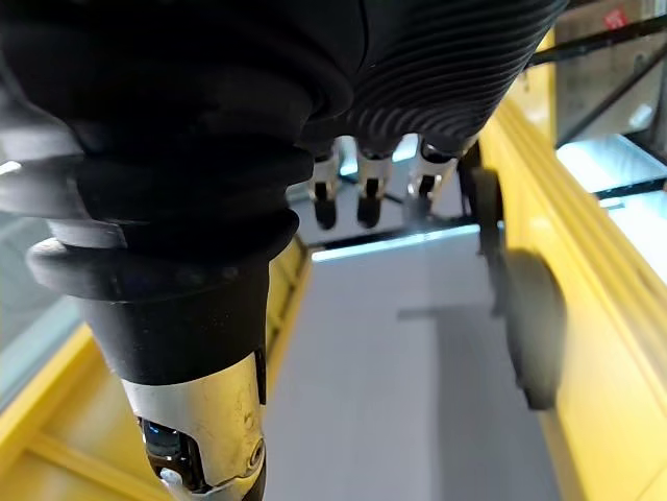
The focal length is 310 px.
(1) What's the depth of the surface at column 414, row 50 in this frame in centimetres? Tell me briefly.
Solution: Roughly 6.7 centimeters.
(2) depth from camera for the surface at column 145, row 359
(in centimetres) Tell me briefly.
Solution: Maybe 6.6 centimeters.
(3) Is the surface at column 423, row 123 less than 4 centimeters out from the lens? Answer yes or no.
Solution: No
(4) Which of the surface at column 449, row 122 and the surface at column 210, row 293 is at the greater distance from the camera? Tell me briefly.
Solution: That's the surface at column 449, row 122.
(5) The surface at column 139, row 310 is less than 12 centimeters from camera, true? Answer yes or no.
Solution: Yes
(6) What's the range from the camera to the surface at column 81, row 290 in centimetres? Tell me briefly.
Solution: Estimated at 5.7 centimeters.
